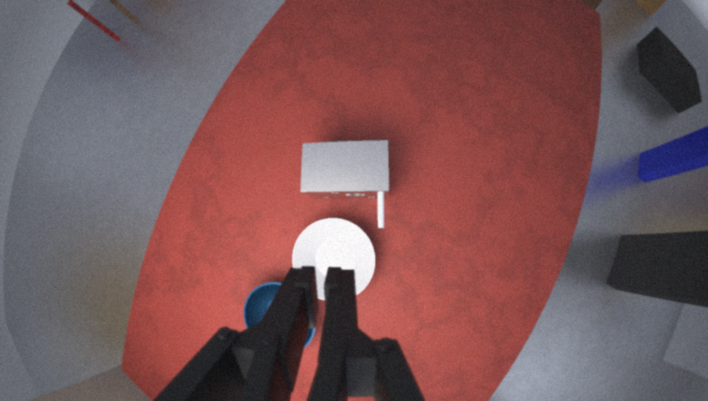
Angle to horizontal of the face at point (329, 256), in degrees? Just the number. 0
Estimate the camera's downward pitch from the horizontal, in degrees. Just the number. 81
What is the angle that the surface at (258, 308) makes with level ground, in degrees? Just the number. 45
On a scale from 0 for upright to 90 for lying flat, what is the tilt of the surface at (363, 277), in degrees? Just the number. 48
